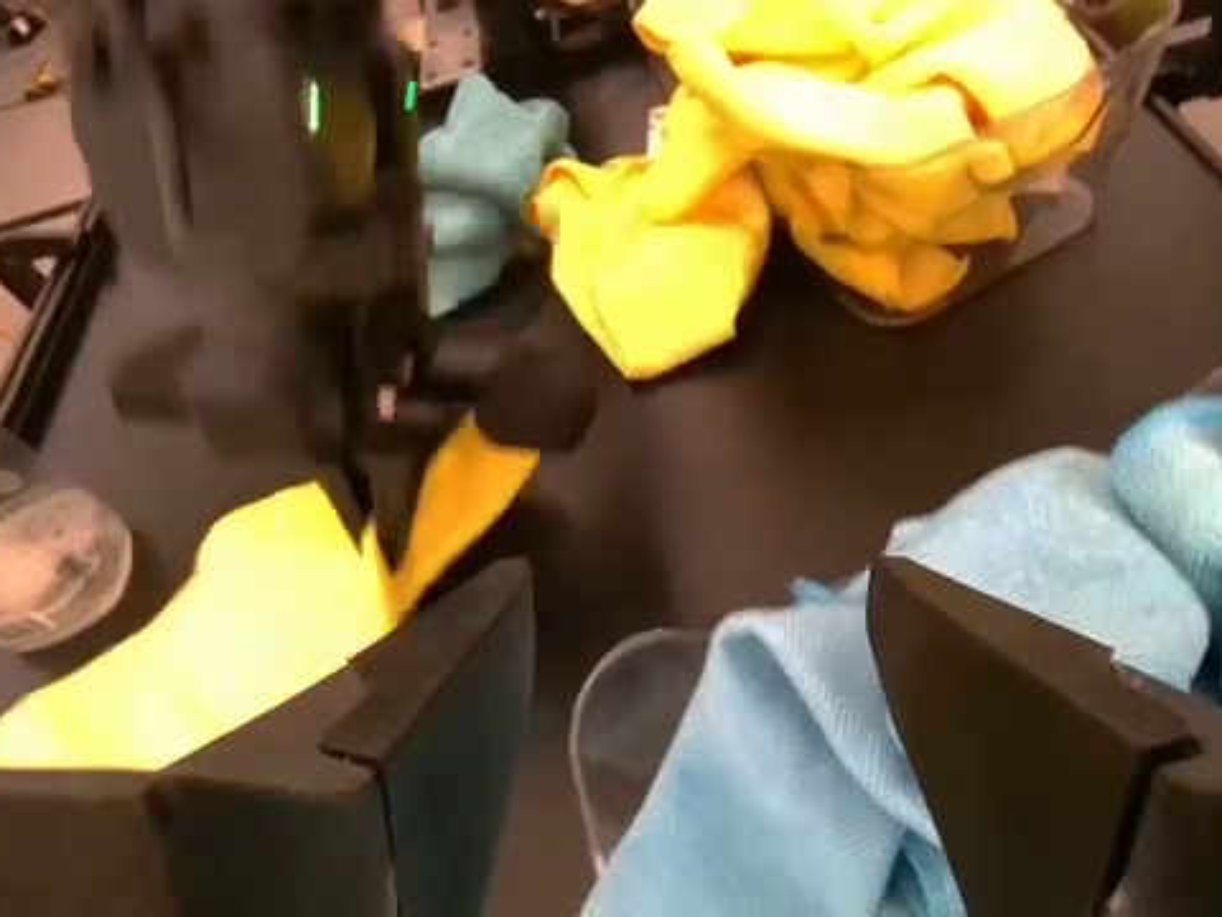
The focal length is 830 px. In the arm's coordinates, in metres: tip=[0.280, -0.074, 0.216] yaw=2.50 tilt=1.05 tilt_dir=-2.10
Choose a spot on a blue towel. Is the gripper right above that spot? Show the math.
Blue towel: at (1177, 546)
Spot straight below the gripper: (768, 849)
Error right in the picture ≈ 0.099 m
Error up in the picture ≈ 0.046 m
Picture right, in the arm's axes = (cos(yaw), sin(yaw)) = (cos(2.50), sin(2.50)) = (-0.801, 0.598)
Picture up, in the arm's axes = (-sin(yaw), cos(yaw)) = (-0.598, -0.801)
Move = error right * picture right + error up * picture up = 0.099 * (-0.801, 0.598) + 0.046 * (-0.598, -0.801) = (-0.107, 0.022) m
Goal = tip + move = (0.280, -0.074) + (-0.107, 0.022) = (0.173, -0.052) m
Length of the move = sqrt((-0.107)^2 + 0.022^2) = 0.109 m
Lined up (within 0.02 m)? 0.109 >= 0.02, so no
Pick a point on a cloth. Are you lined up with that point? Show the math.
Cloth: at (866, 113)
Spot straight below the gripper: (768, 849)
Error right in the picture ≈ 0.073 m
Error up in the picture ≈ 0.272 m
Picture right, in the arm's axes = (cos(yaw), sin(yaw)) = (cos(2.50), sin(2.50)) = (-0.801, 0.598)
Picture up, in the arm's axes = (-sin(yaw), cos(yaw)) = (-0.598, -0.801)
Move = error right * picture right + error up * picture up = 0.073 * (-0.801, 0.598) + 0.272 * (-0.598, -0.801) = (-0.221, -0.174) m
Goal = tip + move = (0.280, -0.074) + (-0.221, -0.174) = (0.059, -0.248) m
Length of the move = sqrt((-0.221)^2 + (-0.174)^2) = 0.281 m
Lined up (within 0.02 m)? 0.281 >= 0.02, so no
